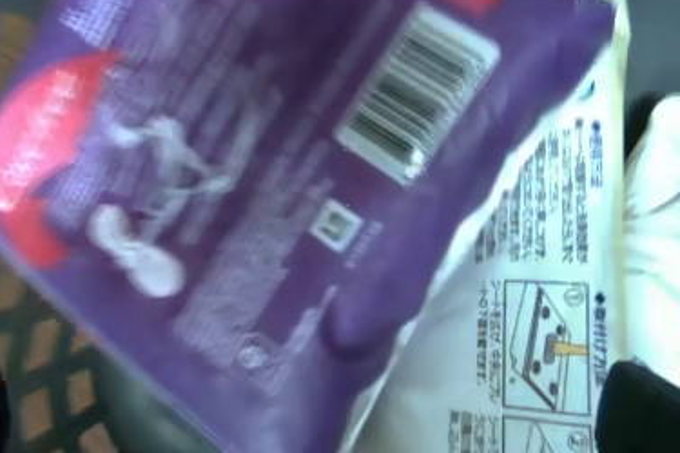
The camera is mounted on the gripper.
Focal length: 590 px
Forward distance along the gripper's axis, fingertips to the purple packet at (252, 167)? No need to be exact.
5 centimetres

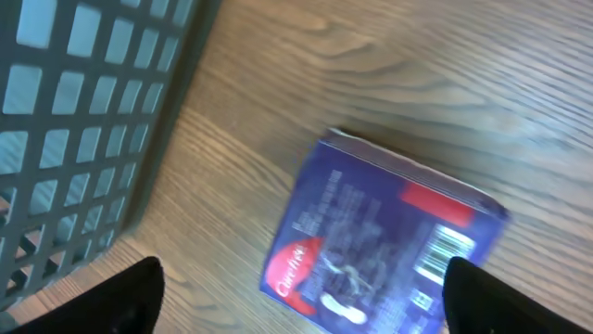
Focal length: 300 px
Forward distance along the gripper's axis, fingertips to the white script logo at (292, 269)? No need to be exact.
8 centimetres

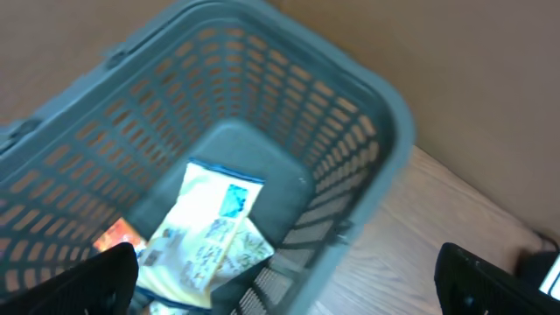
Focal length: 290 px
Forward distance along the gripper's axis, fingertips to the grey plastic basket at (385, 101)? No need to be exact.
23 centimetres

